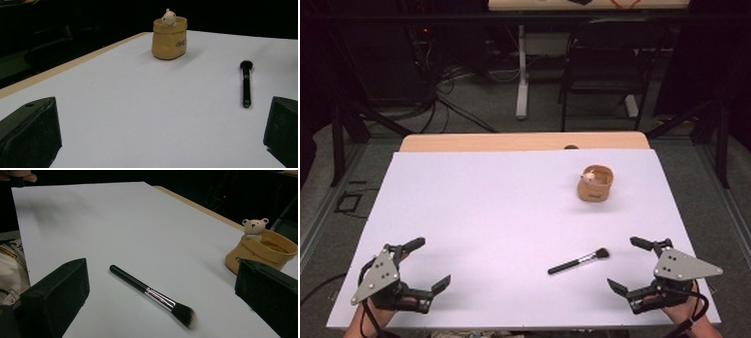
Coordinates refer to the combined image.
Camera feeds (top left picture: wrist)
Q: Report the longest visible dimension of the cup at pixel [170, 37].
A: Approx. 0.101 meters
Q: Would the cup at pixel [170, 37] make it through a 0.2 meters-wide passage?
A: Yes
